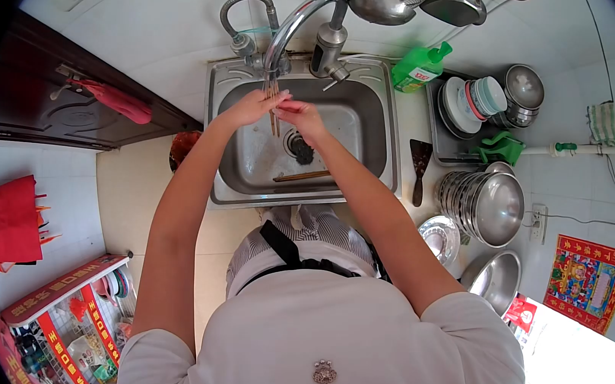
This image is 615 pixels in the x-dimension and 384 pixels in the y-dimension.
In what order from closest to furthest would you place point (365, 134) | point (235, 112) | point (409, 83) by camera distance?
point (235, 112)
point (409, 83)
point (365, 134)

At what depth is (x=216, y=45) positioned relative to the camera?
0.468 meters

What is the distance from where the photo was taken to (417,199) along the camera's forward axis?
64.9cm

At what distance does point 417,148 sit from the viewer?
2.168ft

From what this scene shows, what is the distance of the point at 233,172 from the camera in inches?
28.11

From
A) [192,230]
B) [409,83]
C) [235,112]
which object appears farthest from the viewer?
[409,83]

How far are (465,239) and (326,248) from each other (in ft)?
2.035

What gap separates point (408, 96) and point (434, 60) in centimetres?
21.1

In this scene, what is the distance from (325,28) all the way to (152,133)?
1236 millimetres

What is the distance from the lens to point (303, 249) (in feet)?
1.272

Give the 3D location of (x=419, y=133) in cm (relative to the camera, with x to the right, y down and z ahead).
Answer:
(35.0, -18.8, 66.1)

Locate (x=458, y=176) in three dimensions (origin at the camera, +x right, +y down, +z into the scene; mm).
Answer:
(420, -47, 553)

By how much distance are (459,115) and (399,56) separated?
0.288m

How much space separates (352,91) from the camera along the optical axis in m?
0.710

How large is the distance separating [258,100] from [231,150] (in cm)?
36.1

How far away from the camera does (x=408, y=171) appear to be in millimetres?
662

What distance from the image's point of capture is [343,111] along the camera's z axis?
2.525 feet

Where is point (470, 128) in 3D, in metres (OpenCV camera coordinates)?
(0.549, -0.224, 0.629)

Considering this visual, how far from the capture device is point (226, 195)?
581mm

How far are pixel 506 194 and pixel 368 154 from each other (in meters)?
0.460

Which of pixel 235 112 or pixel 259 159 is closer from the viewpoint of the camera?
pixel 235 112

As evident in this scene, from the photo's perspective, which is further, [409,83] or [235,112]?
[409,83]
